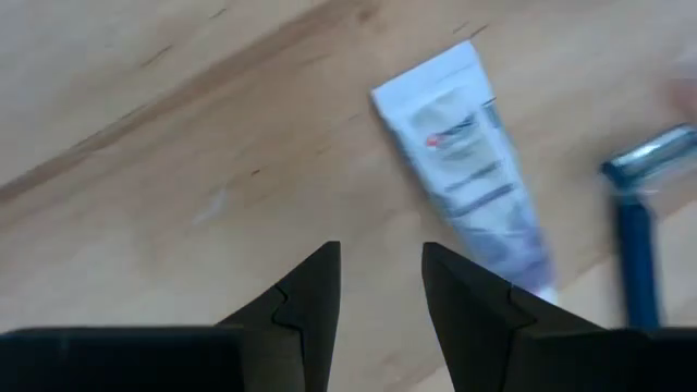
If every pixel's x is replaced by image width minus x, does the blue razor at (x=642, y=233) then sit to the right or left of the white tube at (x=468, y=163)?
left
For an arm entering from the left edge of the camera's view, which of the white tube at (x=468, y=163) or the blue razor at (x=642, y=233) is first in line?
the white tube
Trimming the image from the bottom edge upward, which of the white tube at (x=468, y=163) or the blue razor at (x=642, y=233) stays visible longer?
the white tube
